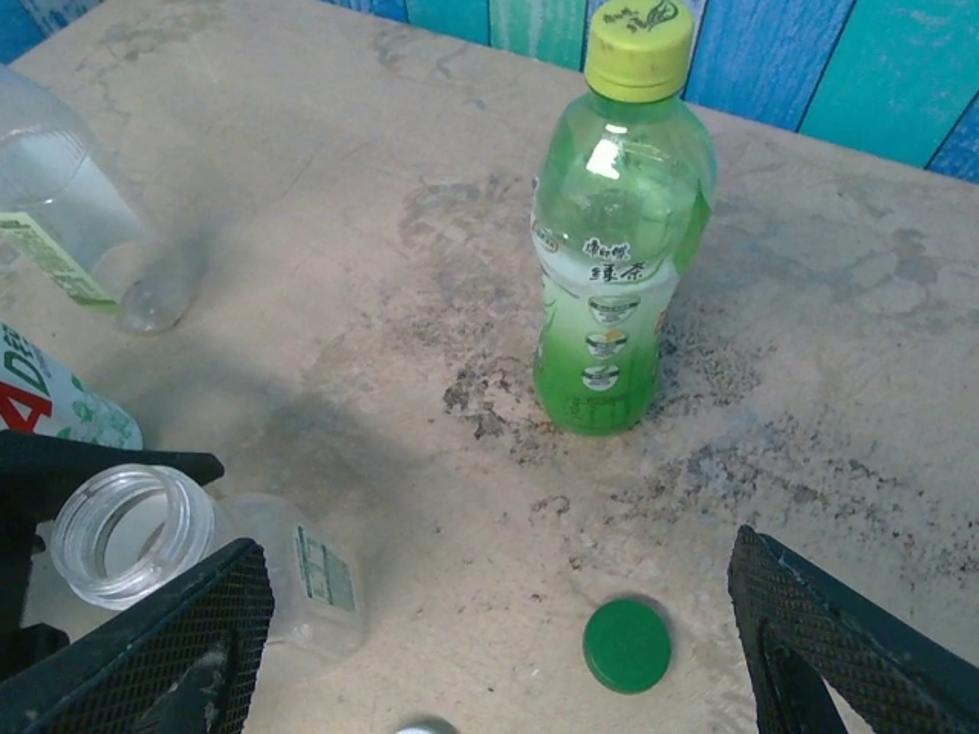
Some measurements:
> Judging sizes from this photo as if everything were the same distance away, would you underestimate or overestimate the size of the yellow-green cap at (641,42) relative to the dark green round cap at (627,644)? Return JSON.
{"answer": "overestimate"}
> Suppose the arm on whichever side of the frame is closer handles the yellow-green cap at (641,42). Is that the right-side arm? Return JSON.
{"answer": "yes"}
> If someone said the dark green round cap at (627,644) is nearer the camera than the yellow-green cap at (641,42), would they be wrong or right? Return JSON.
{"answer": "wrong"}
